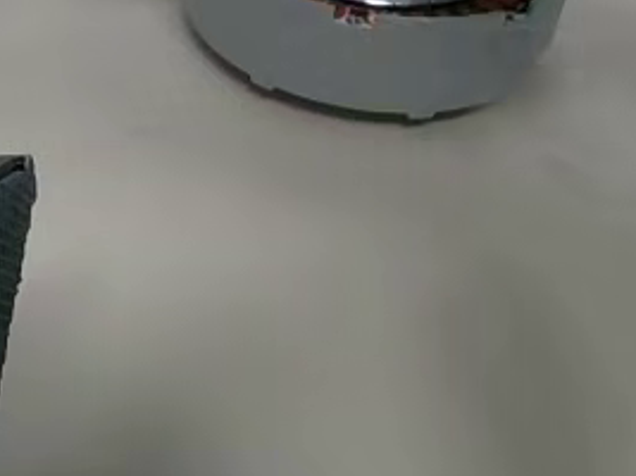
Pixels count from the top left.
Input: Does point [465, 367] appear deeper in the image than point [527, 151]?
Output: No.
Input: Find the distance between point [398, 474] and point [282, 29].
Output: Around 93 mm.
Input: In three-dimensional space, how far apart are point [220, 129] and point [527, 151]?
Output: Around 66 mm.
Input: Report the point-to-point distance between point [489, 124] and point [301, 70].
Output: Around 45 mm.
Input: Camera-to-point [398, 474] range?
Output: Around 141 mm.
Input: Tell me how far into the scene point [220, 129] sits, measured from the camera.
Output: Around 196 mm.
Input: Let me know the depth of point [489, 124].
Output: Around 209 mm.
Input: Compute the depth of point [301, 70] in camera coordinates.
Output: Around 195 mm.
